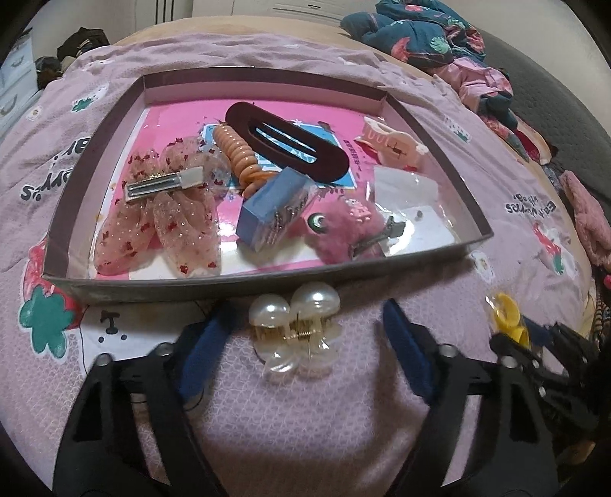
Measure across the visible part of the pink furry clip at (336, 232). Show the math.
Real span ≈ 4.4 cm
Edges: (315, 250), (372, 202)
Span in the image = √((372 - 315)² + (250 - 202)²) = 75 px
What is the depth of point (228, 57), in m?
0.24
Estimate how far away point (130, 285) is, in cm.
7.5
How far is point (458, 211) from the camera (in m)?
0.19
